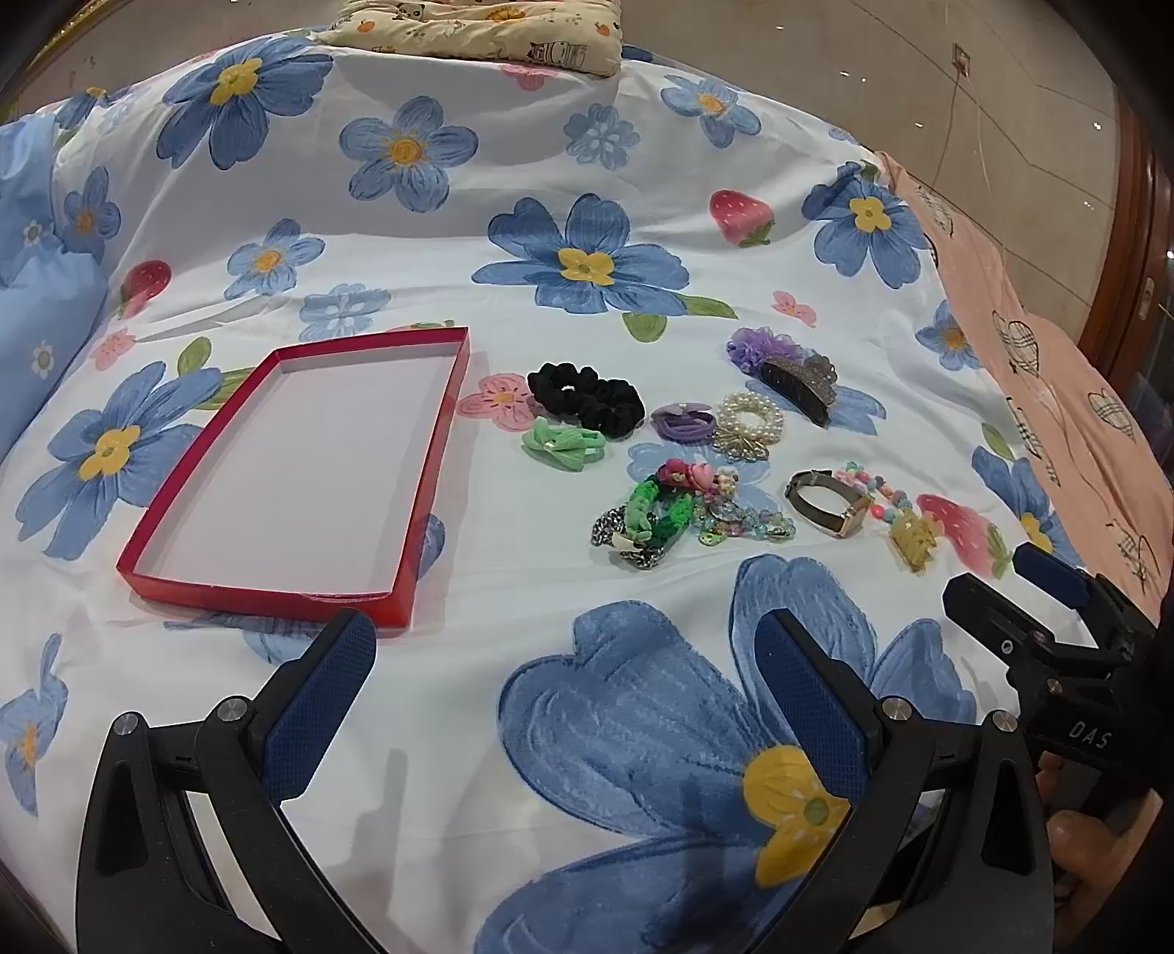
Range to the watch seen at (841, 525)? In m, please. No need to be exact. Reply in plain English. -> The watch seen at (841, 525) lies at roughly 0.26 meters from the camera.
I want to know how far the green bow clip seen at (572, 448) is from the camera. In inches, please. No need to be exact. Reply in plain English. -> The green bow clip seen at (572, 448) appears at a camera distance of 12 inches.
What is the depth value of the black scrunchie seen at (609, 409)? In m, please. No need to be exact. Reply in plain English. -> Relative to the camera, the black scrunchie seen at (609, 409) sits at a depth of 0.32 meters.
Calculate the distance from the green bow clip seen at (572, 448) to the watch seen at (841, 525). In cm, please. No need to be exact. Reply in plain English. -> Going straight from the green bow clip seen at (572, 448) to the watch seen at (841, 525) covers 19 centimeters.
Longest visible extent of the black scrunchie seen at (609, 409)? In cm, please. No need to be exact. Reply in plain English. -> Measured end to end, the black scrunchie seen at (609, 409) is approximately 9 centimeters.
